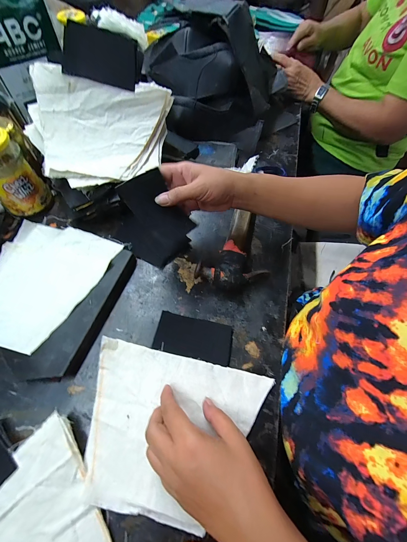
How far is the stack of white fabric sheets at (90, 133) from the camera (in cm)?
39.0
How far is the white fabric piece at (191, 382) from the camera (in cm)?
27.6
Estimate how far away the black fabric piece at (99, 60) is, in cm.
36.1
